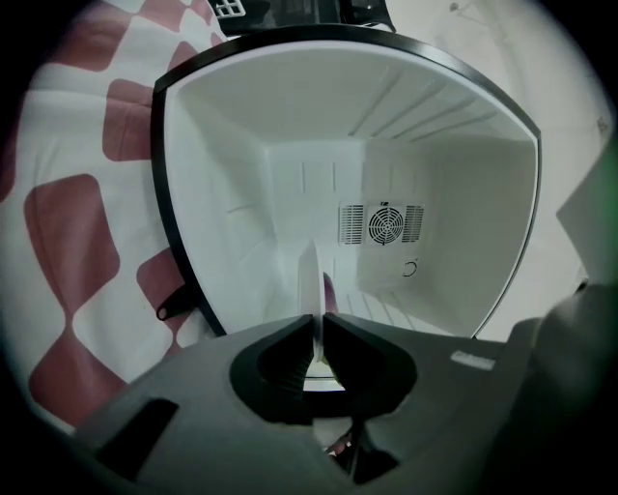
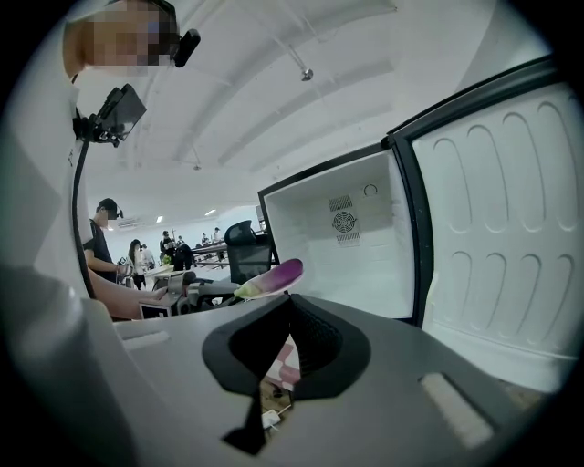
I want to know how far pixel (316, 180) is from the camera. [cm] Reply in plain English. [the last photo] Estimated at 36.7 centimetres.
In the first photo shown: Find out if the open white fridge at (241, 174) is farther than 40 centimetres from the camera no
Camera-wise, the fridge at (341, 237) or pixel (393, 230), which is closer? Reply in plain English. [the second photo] It's pixel (393, 230).
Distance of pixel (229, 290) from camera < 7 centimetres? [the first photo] no
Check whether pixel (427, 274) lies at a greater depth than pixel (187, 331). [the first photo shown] yes
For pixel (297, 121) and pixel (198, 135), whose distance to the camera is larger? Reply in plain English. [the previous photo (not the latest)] Pixel (297, 121) is further away.
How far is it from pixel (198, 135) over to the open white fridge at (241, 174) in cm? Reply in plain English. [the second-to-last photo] Somewhere around 8.7 centimetres.
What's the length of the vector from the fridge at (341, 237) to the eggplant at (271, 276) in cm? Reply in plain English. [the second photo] About 37.3 centimetres.
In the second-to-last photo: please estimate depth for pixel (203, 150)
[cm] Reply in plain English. It's 10.3 centimetres away.
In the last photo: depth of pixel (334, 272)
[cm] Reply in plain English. Estimated at 57.9 centimetres.
